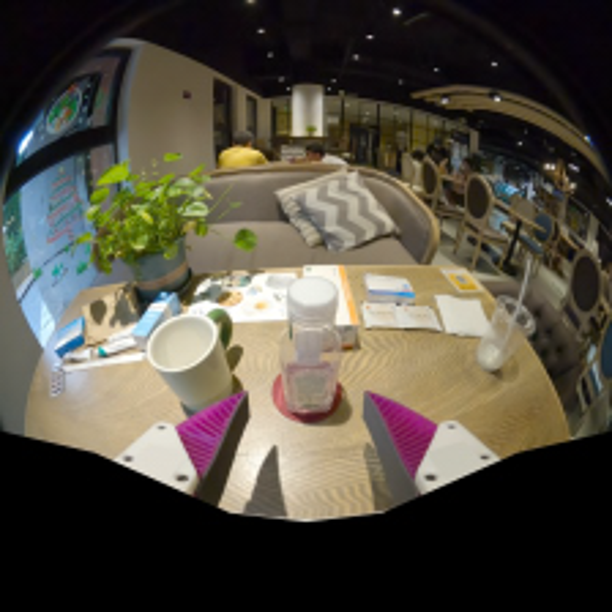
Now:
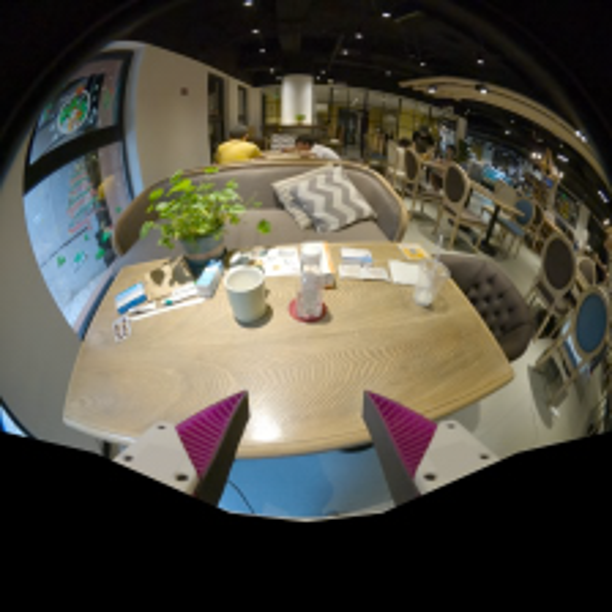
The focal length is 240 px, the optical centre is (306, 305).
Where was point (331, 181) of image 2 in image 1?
[346, 189]
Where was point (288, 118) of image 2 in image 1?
[298, 130]
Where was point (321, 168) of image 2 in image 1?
[333, 173]
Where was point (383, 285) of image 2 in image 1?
[434, 338]
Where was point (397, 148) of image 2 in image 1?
[412, 162]
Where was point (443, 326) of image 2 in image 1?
[516, 403]
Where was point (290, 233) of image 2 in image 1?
[293, 252]
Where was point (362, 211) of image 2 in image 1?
[382, 226]
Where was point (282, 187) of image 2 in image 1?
[287, 195]
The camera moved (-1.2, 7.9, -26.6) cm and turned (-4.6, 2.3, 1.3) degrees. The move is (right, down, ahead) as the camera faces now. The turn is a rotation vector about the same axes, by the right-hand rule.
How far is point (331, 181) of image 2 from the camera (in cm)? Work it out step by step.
Same point in image 1: (346, 189)
Lens distortion: too large to triangulate
Depth: about 133.7 cm
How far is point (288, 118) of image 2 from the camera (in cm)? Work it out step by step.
Same point in image 1: (298, 130)
Lens distortion: too large to triangulate
Depth: about 390.8 cm
